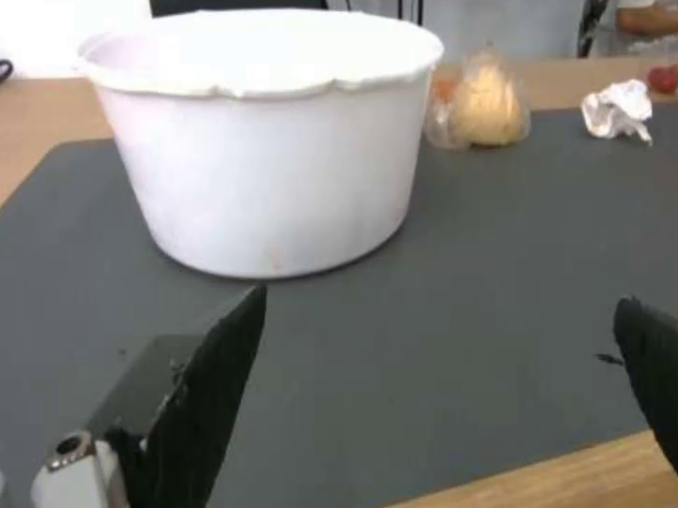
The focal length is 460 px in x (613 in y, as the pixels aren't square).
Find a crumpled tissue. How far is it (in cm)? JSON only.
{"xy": [619, 110], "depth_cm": 47.3}
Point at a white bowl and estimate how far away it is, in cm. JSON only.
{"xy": [263, 132], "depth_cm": 22.5}
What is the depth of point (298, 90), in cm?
21.6
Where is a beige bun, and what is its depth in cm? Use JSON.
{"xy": [484, 101], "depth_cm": 44.1}
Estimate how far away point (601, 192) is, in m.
0.389
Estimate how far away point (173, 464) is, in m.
0.085
